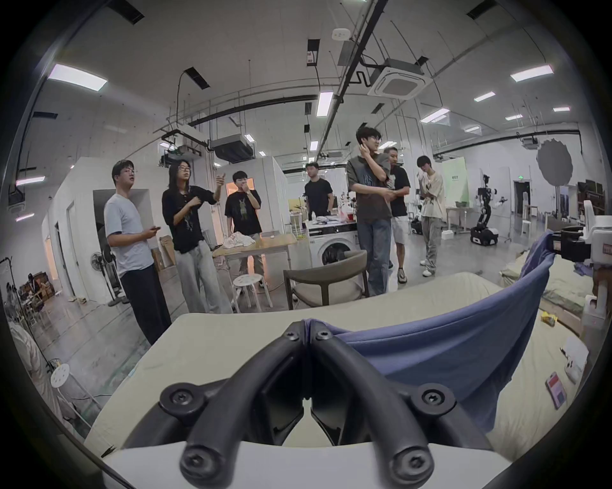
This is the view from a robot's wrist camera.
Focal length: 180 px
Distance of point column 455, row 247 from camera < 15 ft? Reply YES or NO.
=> YES
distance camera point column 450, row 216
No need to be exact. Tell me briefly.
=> Point column 450, row 216 has a depth from the camera of 16 ft.
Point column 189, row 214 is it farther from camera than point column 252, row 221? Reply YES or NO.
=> NO
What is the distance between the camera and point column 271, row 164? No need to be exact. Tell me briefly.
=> The depth of point column 271, row 164 is 21 ft.
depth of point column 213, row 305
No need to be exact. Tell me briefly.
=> From the lens, point column 213, row 305 is about 5 ft away.
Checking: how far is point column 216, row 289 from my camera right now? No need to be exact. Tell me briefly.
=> Measured from the camera, point column 216, row 289 is 5 ft away.
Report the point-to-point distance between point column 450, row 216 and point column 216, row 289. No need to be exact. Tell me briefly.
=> The distance from point column 450, row 216 to point column 216, row 289 is 22 ft.
